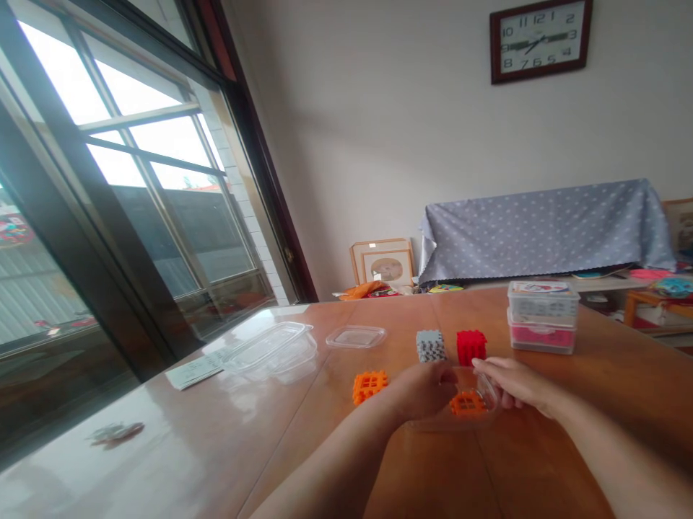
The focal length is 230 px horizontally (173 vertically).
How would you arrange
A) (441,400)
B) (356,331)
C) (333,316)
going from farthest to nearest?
(333,316) → (356,331) → (441,400)

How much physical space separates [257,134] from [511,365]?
191.8 centimetres

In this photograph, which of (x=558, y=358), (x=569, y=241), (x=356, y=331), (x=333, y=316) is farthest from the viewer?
(x=569, y=241)

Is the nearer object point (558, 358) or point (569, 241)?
point (558, 358)

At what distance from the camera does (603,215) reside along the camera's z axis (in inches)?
45.33

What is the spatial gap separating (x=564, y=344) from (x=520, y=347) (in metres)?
0.09

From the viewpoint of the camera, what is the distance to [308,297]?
1896mm

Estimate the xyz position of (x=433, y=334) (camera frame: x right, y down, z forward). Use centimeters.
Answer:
(18.4, 21.4, 45.4)

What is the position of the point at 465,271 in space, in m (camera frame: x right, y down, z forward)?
(0.809, 0.113, 1.447)

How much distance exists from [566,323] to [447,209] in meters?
1.17

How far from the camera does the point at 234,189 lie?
1.81 meters

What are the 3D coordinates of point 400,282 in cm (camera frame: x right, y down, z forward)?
(41.9, 24.1, 171.7)

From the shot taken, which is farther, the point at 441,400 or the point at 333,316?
the point at 333,316

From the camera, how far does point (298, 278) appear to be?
1.83 m

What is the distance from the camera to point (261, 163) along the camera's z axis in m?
1.59

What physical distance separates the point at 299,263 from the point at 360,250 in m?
0.47

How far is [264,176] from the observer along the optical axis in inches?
63.24

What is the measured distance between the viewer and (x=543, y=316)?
0.39m

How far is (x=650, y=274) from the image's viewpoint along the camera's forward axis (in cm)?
109.8

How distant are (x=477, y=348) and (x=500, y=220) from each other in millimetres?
1278

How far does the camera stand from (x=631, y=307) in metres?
1.04

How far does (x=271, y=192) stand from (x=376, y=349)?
1.50 metres
